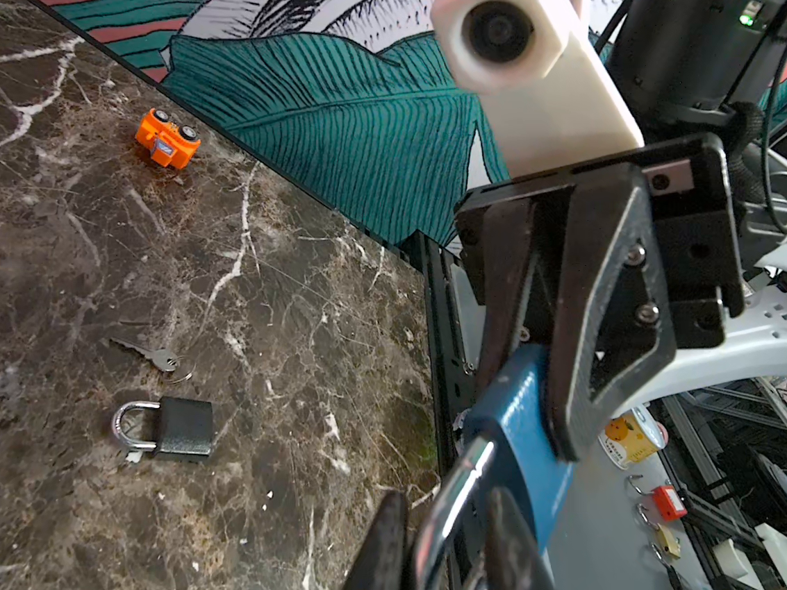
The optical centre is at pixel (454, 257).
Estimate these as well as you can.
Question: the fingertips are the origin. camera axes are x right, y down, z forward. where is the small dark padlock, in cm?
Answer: (-14.3, 4.7, 16.8)

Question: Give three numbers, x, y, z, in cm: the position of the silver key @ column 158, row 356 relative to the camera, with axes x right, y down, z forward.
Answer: (-17.5, 6.3, 28.8)

